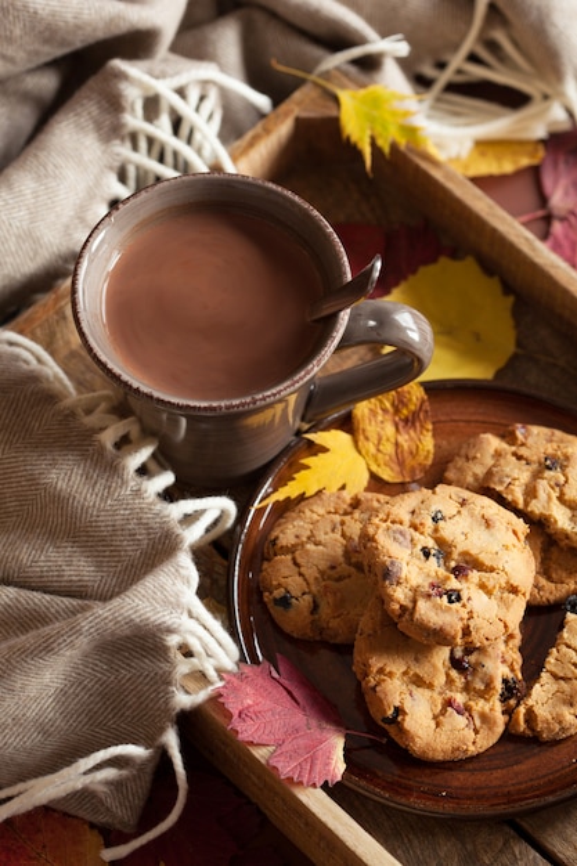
range to the cookie stack located at column 444, row 620 (centimeters)	56.6
estimated depth of the white yarn tassel located at column 175, row 812 (centimeters)	60.0
depth reading for the hot chocolate located at column 212, row 305 (centimeters)	59.3
point-to-point distance the cookie stack located at column 444, row 620–the oatmeal cookie located at column 450, row 565 (centimeters)	2.5
more remote of the point at column 274, row 126 and the oatmeal cookie located at column 450, row 565	point at column 274, row 126
the ceramic mug located at column 202, row 336 depth value (centimeters)	58.7
the mug rim located at column 187, row 401 observed depth (centimeters)	56.7
the white yarn tassel located at column 175, row 812 to the hot chocolate located at column 212, row 305 straight line (centimeters)	18.2
